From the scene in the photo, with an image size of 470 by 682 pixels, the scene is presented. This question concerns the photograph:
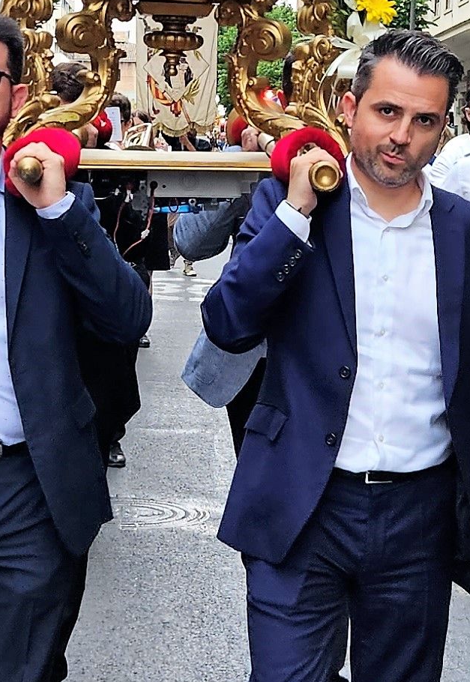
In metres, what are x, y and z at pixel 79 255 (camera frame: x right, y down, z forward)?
(-0.32, -0.18, 3.27)

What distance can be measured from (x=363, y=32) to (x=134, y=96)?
328 cm

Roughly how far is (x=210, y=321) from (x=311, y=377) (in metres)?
0.25

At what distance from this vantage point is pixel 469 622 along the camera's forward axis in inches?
236

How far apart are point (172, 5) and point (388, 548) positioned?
356 centimetres

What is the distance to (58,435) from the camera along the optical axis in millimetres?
3326

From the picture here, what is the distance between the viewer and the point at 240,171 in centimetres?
583

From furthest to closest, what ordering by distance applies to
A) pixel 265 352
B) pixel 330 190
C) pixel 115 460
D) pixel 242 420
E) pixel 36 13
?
pixel 115 460 → pixel 36 13 → pixel 242 420 → pixel 265 352 → pixel 330 190

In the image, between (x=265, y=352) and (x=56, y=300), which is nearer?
(x=56, y=300)

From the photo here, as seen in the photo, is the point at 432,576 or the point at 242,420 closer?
the point at 432,576

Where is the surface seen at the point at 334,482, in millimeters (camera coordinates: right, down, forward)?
(205, 290, 3319)

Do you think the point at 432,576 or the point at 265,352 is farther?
the point at 265,352

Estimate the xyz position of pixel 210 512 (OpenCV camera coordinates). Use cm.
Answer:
(-12, 81, 757)

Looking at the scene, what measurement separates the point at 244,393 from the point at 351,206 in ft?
5.21

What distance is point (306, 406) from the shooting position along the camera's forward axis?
10.9ft

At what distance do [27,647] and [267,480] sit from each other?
0.62 metres

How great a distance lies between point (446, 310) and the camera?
11.0 feet

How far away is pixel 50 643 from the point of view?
3.45 m

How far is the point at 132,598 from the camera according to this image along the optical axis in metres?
6.13

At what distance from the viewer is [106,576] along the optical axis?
6.43 m

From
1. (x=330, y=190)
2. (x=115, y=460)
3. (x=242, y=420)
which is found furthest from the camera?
(x=115, y=460)

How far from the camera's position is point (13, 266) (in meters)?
3.29

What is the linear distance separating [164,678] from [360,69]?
2.53 metres
